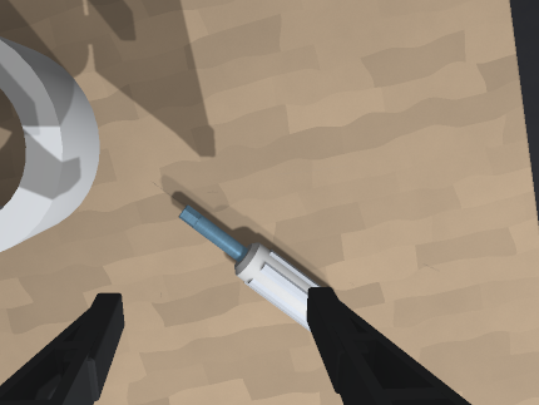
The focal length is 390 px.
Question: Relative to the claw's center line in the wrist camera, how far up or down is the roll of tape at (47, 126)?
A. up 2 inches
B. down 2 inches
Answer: A

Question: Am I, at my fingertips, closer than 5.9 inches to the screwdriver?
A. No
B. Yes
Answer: B

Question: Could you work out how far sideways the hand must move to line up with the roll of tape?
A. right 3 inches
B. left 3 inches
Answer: B

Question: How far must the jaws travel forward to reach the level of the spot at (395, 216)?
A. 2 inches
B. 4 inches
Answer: B

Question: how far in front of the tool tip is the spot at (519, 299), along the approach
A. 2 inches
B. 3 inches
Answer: B

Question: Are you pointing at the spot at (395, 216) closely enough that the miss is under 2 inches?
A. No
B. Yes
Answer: A

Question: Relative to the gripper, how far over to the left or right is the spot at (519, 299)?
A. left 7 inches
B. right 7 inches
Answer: B

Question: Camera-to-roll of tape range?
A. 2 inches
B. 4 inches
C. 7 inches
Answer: C

